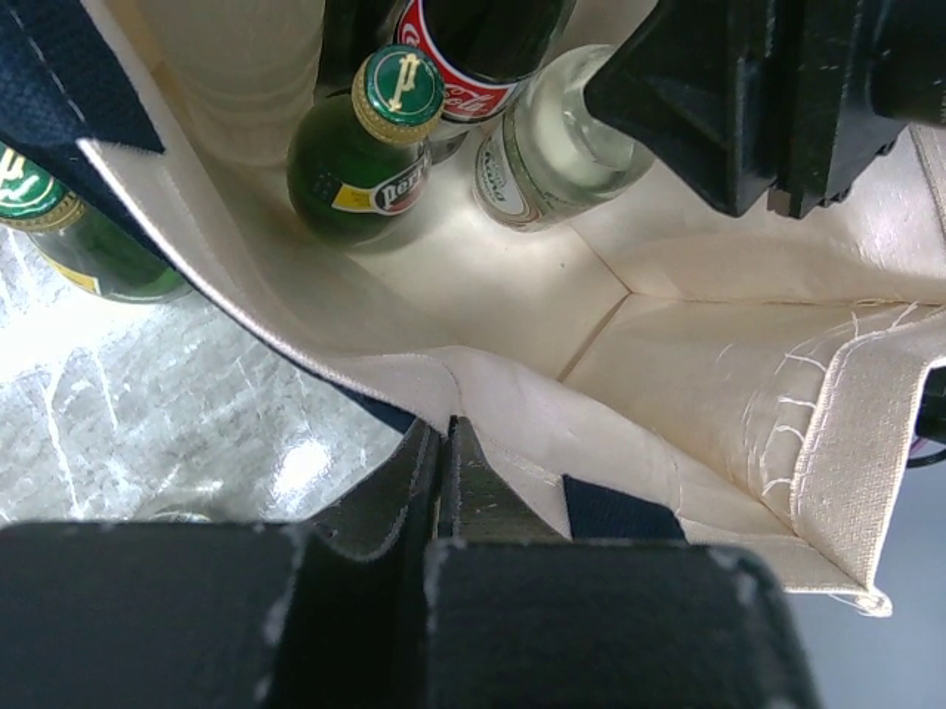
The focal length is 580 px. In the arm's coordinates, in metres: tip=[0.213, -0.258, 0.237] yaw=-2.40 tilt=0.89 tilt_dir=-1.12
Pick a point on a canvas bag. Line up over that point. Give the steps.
Canvas bag: at (695, 371)
Going straight down, the gripper lands at: (344, 370)
Offset right in the image ≈ 0.136 m
Offset up in the image ≈ 0.009 m
Image right, in the arm's axes = (cos(yaw), sin(yaw)) = (cos(-2.40), sin(-2.40)) = (-0.737, -0.675)
Image up, in the arm's axes = (-sin(yaw), cos(yaw)) = (0.675, -0.737)
Move = offset right × image right + offset up × image up = 0.136 × (-0.737, -0.675) + 0.009 × (0.675, -0.737) = (-0.094, -0.098) m
Goal = tip + move = (0.213, -0.258) + (-0.094, -0.098) = (0.119, -0.356) m
Distance to move = √((-0.094)² + (-0.098)²) = 0.136 m
Lined up before moving (within 0.02 m)? 0.136 ≥ 0.02, so no
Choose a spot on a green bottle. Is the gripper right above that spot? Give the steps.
Green bottle: at (362, 155)
Going straight down, the gripper lands at: (344, 370)
Offset right in the image ≈ -0.011 m, ignoring height (the point only appears right of the landing spot because of the viewpoint)
Offset up in the image ≈ 0.090 m
Image right, in the arm's axes = (cos(yaw), sin(yaw)) = (cos(-2.40), sin(-2.40)) = (-0.737, -0.675)
Image up, in the arm's axes = (-sin(yaw), cos(yaw)) = (0.675, -0.737)
Move = offset right × image right + offset up × image up = -0.011 × (-0.737, -0.675) + 0.090 × (0.675, -0.737) = (0.069, -0.059) m
Goal = tip + move = (0.213, -0.258) + (0.069, -0.059) = (0.282, -0.317) m
Distance to move = √(0.069² + (-0.059)²) = 0.091 m
Lined up (within 0.02 m)? 0.091 ≥ 0.02, so no
